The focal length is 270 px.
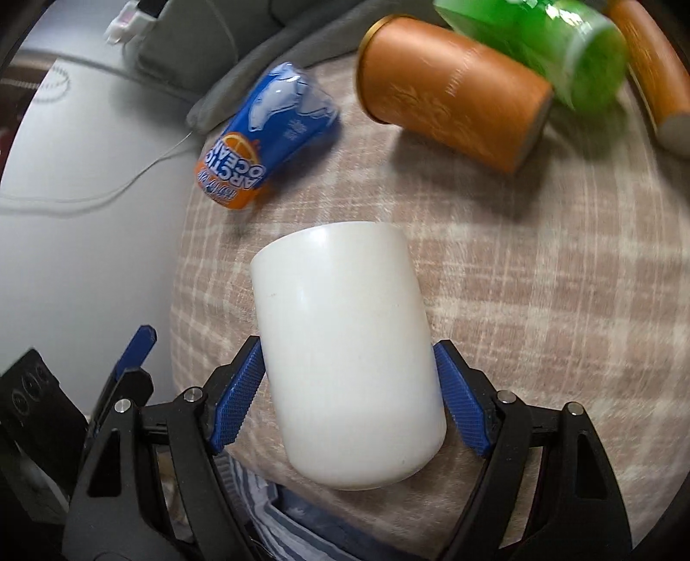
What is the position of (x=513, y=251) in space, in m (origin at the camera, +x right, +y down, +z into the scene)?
(0.080, -0.010, 0.110)

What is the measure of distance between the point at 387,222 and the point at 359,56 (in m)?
0.095

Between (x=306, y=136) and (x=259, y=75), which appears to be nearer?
(x=306, y=136)

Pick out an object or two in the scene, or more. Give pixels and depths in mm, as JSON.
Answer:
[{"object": "plain white cup", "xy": [346, 349], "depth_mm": 79}]

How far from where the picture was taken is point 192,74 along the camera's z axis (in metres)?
0.271

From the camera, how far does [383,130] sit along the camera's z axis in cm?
16.2

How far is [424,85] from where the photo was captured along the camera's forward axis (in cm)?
8.8

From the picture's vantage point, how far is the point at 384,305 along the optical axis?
85 mm

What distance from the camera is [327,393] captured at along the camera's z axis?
0.077 meters

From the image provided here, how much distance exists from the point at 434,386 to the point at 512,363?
47 millimetres

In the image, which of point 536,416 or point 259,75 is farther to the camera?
point 259,75

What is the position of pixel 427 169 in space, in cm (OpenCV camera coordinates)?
(4.7, -6.0, 14.2)

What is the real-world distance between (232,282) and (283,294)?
0.565 feet

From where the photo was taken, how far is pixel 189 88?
0.304m

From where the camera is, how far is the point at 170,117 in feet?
1.127

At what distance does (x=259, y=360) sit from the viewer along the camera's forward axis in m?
0.103

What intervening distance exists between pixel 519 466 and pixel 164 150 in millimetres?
552

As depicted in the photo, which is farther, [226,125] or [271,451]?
[226,125]
